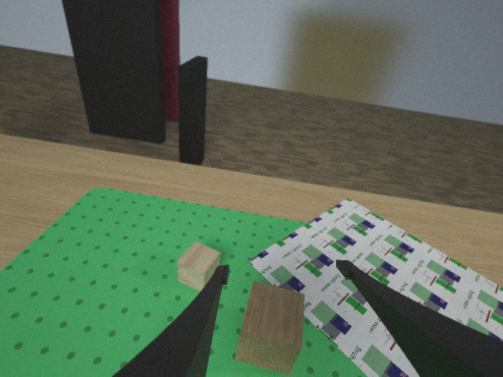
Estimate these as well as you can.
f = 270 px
1. In this picture, the sheet of paper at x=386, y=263 is left of the gripper or right?
Right
2. how far is the block at x=197, y=265 off the gripper centerline, left or right?
2.6in to the left
3. to get to the cube at x=272, y=328, which way does the gripper go and how far on each axis
0.2in to the left, 2.1in down and 0.9in forward
4. Looking at the image, how far left or right of the fingertips is the surface at x=180, y=205?
4.4in to the left
5. how far is the surface at x=280, y=351 away from the gripper tips
2.9in
6. Is the closest approach of the TCP's axis to the surface at x=324, y=341 within 1.7in? Answer yes or no.
No
7. Estimate the camera's range to the sheet of paper.
12.3in
8. I need the approach-axis distance from the fingertips to the block at x=197, y=265.
3.0in
